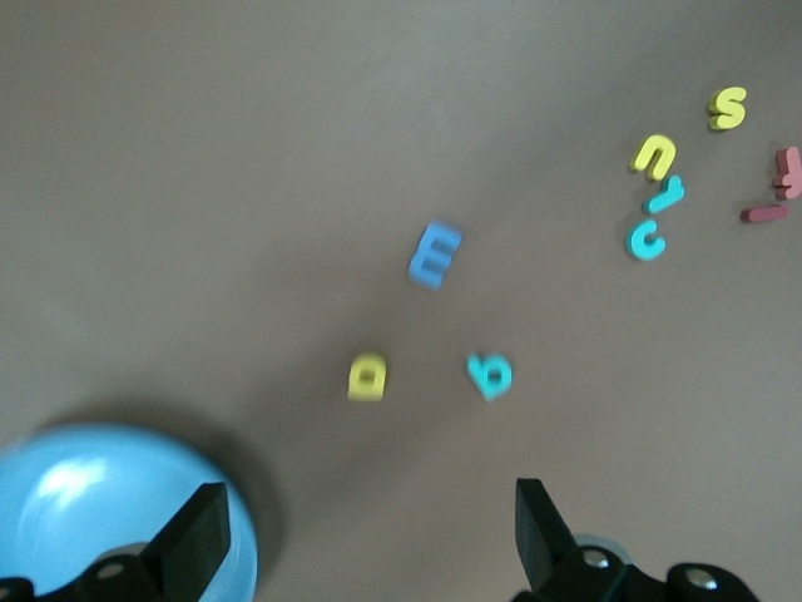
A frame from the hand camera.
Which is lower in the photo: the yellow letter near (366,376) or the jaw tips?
the jaw tips
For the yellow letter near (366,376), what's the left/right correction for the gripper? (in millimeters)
left by 17
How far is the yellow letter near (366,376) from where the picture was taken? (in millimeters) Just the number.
337
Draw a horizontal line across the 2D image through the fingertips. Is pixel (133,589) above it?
no
